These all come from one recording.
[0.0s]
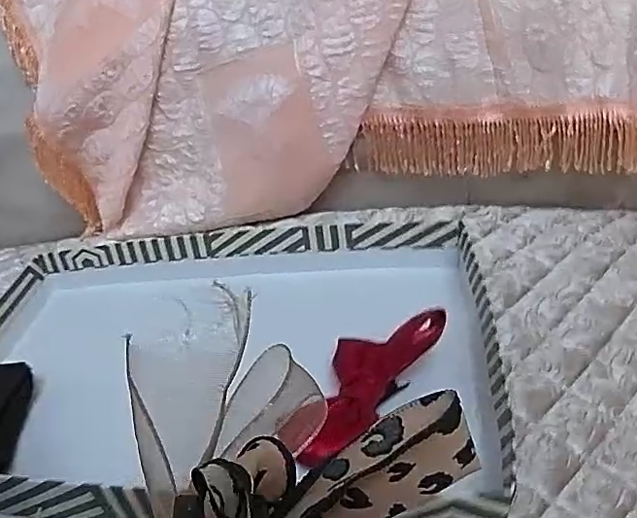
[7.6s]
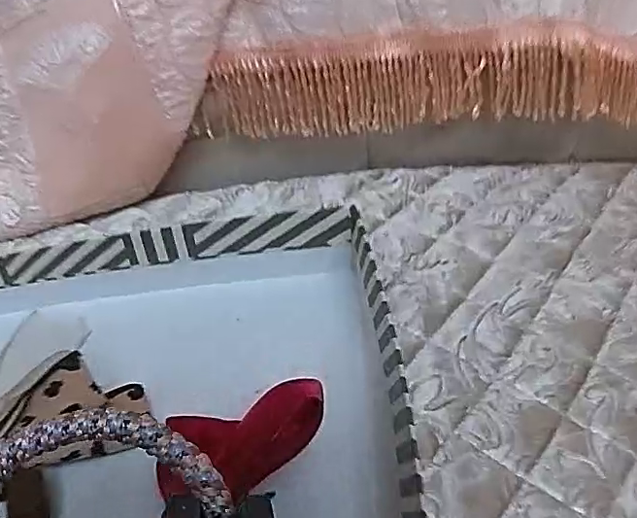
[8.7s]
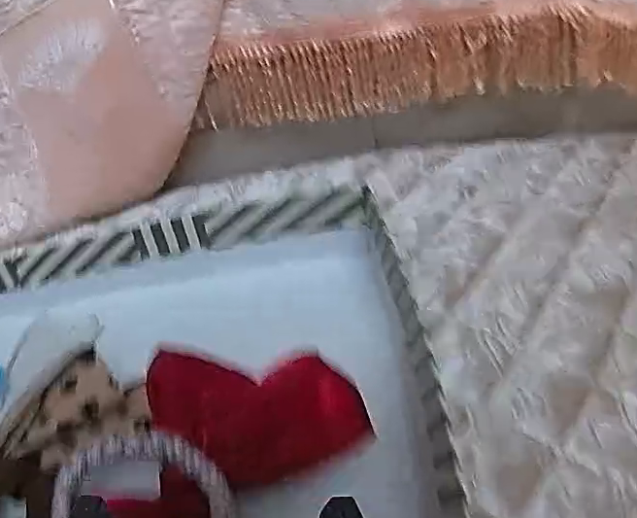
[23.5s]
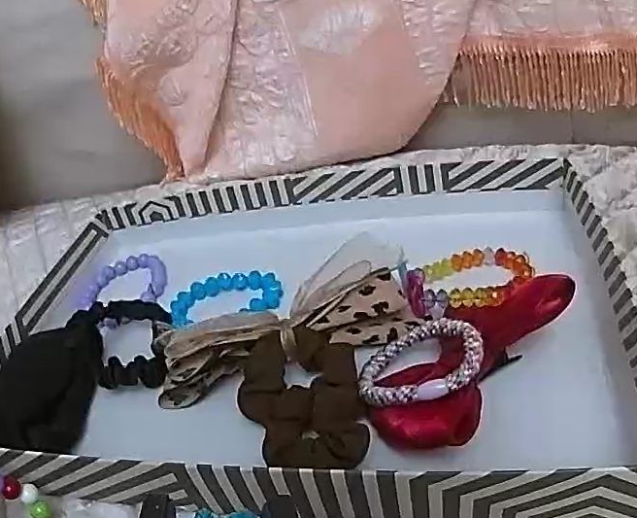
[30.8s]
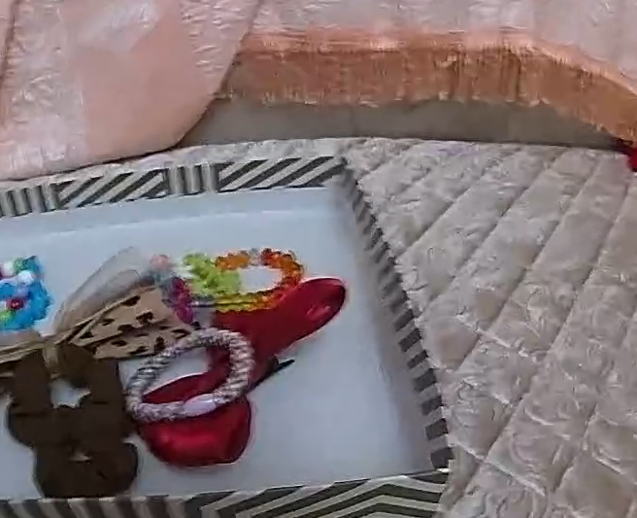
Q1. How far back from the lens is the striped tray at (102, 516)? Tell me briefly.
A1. The striped tray at (102, 516) sits about 179 mm away.

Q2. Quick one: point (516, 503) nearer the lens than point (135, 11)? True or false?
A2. true

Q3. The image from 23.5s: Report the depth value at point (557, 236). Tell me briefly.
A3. Point (557, 236) sits about 342 mm away.

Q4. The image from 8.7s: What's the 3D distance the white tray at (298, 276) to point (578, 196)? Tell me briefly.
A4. Estimated: 162 mm.

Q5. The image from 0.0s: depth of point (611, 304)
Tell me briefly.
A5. Looks like 367 mm.

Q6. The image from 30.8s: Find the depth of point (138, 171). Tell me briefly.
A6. 352 mm from the camera.

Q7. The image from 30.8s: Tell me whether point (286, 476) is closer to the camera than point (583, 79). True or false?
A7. true

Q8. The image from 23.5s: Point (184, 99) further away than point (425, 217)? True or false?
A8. true

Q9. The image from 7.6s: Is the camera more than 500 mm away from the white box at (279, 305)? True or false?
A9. false

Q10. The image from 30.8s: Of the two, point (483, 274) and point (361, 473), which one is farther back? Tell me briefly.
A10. My answer is point (483, 274).

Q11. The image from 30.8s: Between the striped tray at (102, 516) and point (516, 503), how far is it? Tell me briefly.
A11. My estimate is 159 mm.

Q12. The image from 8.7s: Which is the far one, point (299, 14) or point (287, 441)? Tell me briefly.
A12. Farther: point (299, 14)

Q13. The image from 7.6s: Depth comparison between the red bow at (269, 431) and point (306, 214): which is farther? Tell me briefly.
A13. Point (306, 214).

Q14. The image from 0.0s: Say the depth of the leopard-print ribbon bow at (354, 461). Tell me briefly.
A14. Its depth is about 129 mm.

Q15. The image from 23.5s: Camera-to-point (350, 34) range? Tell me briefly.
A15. Approximately 439 mm.

